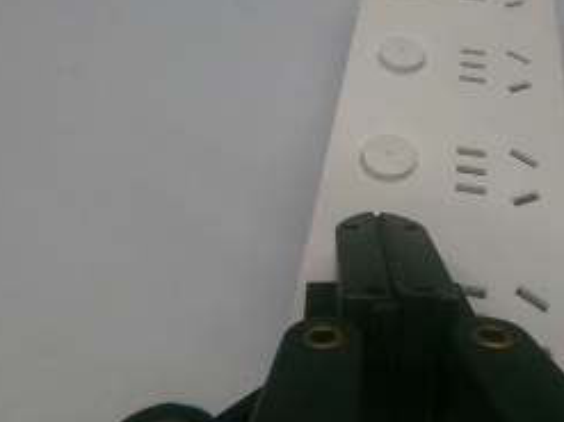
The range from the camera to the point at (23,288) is 15 centimeters.
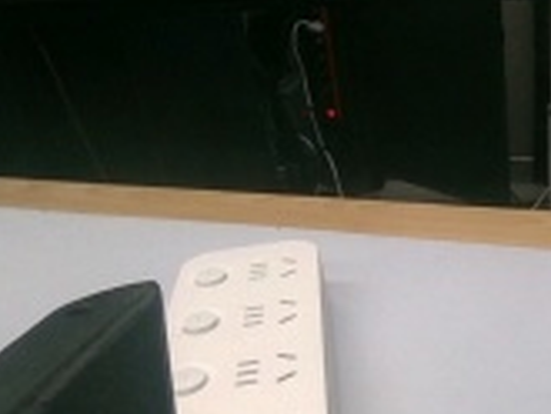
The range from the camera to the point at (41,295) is 45 centimeters.
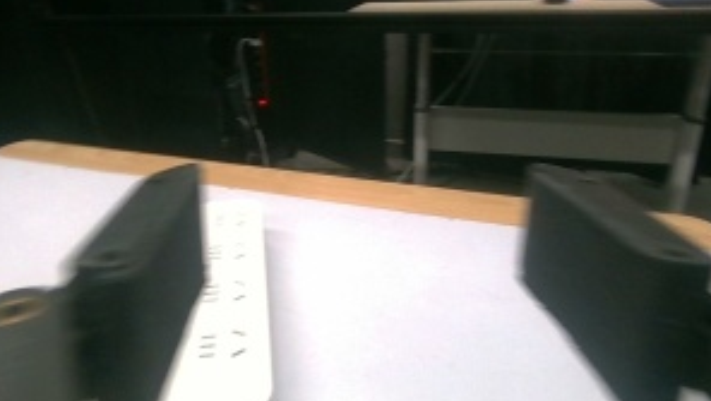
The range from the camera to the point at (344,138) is 221 centimeters.
